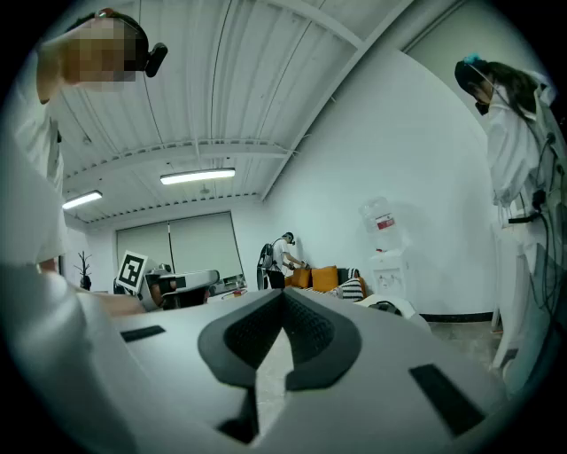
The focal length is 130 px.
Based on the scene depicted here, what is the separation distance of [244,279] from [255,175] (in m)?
2.606

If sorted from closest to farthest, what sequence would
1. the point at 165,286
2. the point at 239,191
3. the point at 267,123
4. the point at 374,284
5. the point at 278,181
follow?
the point at 165,286
the point at 374,284
the point at 267,123
the point at 278,181
the point at 239,191

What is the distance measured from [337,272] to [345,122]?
6.377 feet

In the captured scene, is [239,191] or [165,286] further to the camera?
[239,191]

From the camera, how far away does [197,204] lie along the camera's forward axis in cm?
325.5

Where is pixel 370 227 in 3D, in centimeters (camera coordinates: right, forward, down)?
(75.9, 106.3, 2.8)

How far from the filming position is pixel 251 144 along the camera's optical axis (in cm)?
204.6

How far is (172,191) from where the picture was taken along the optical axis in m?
2.462

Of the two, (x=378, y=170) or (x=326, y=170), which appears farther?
(x=326, y=170)

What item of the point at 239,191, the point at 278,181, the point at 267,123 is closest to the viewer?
the point at 267,123

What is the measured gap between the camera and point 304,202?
2347 mm

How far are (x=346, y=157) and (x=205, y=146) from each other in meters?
1.998

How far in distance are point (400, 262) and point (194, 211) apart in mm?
4113

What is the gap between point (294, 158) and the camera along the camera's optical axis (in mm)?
2409

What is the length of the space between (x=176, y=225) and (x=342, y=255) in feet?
12.913

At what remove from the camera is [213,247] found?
3.254 m

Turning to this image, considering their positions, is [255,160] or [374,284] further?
[255,160]

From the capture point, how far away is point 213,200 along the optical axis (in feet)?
11.390

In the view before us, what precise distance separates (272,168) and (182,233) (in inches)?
112.10

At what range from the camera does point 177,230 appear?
3022 millimetres

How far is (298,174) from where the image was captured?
7.857ft

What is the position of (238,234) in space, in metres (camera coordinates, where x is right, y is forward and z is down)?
(-1.227, 3.493, 0.277)

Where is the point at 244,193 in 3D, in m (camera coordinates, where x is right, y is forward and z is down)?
(-1.169, 3.750, -0.884)
